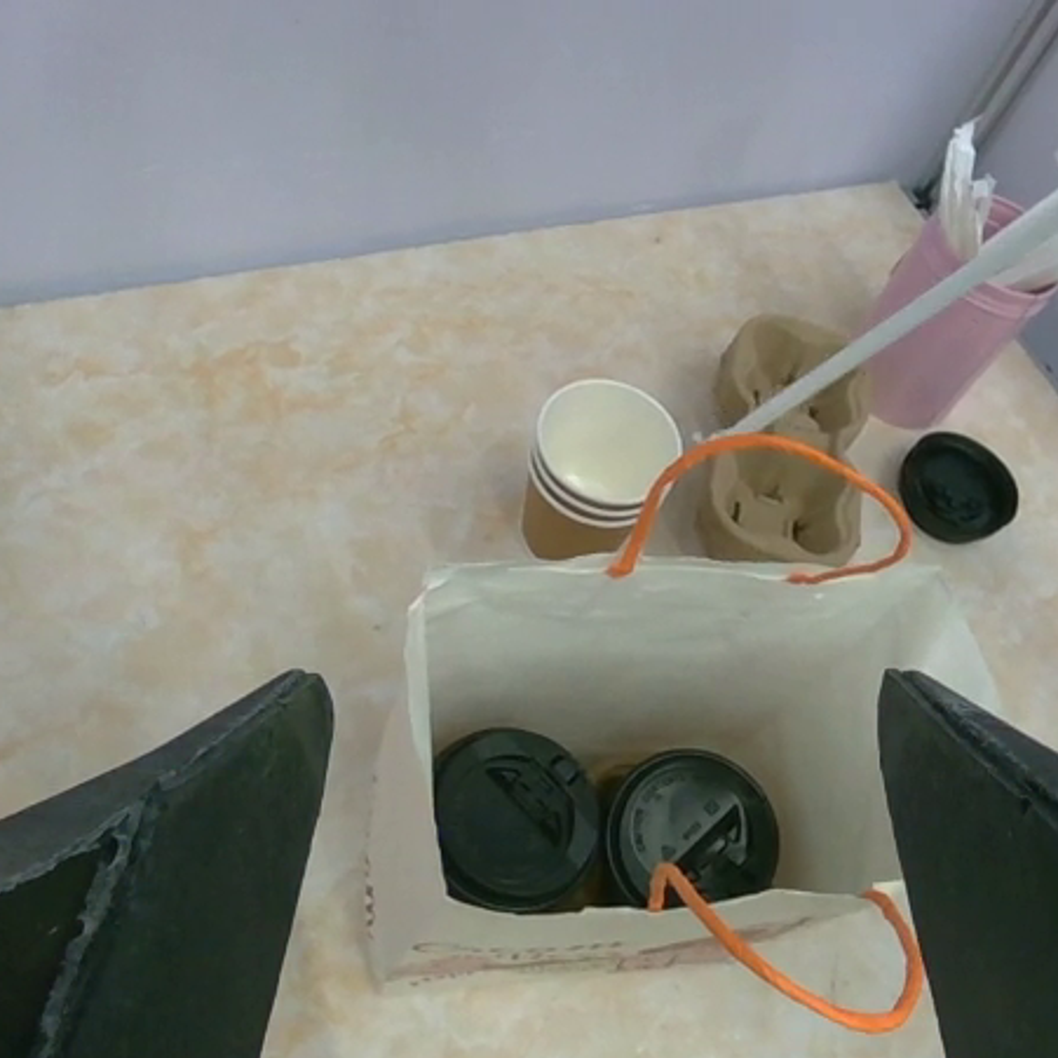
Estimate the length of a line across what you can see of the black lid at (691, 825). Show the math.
Physical span ≈ 8.4 cm
Edge pixels: (609, 830), (775, 821)
Apparent span = √((775 - 609)² + (830 - 821)²) = 166 px
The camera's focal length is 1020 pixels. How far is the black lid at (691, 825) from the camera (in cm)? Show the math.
Distance = focal length × physical span / apparent span = 1020 × 8.4 / 166 = 51.6 cm
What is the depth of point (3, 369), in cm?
65.1
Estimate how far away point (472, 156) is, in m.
0.756
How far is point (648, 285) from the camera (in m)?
0.845
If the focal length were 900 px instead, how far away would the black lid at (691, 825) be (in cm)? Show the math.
Distance = focal length × physical span / apparent span = 900 × 8.4 / 166 = 45.5 cm
